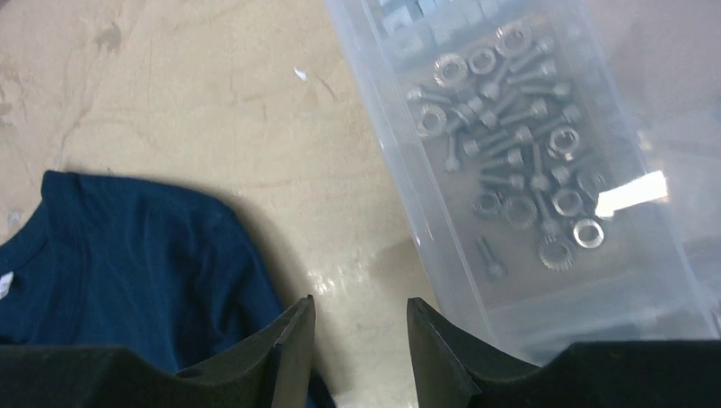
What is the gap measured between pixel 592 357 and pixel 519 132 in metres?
0.125

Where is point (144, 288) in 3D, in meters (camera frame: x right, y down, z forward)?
(-0.130, 0.051, 0.233)

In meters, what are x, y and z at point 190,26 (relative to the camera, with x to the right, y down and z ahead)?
(-0.090, -0.094, 0.208)

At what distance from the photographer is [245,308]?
198 mm

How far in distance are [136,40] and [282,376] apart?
22.3 cm

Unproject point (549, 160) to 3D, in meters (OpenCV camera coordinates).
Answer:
(0.070, -0.016, 0.142)

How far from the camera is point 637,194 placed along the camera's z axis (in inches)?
5.21

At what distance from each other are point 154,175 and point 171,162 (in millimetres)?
15

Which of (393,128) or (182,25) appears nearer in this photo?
(393,128)

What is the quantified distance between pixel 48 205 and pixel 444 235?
255 millimetres

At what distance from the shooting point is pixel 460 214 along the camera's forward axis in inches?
6.17

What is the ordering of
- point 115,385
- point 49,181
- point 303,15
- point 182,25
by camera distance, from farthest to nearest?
1. point 49,181
2. point 182,25
3. point 303,15
4. point 115,385

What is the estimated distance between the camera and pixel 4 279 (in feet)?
0.944

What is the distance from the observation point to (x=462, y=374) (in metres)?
0.067

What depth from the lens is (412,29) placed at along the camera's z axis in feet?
0.519

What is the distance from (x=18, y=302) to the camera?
0.940 ft

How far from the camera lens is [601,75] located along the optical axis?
134 mm

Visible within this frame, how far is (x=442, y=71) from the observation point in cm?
15.5

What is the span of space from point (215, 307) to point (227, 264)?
23mm

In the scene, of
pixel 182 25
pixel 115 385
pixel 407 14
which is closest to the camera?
pixel 115 385

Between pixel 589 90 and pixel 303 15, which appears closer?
pixel 589 90

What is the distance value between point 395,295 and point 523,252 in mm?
58

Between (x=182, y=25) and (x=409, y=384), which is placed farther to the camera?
(x=182, y=25)
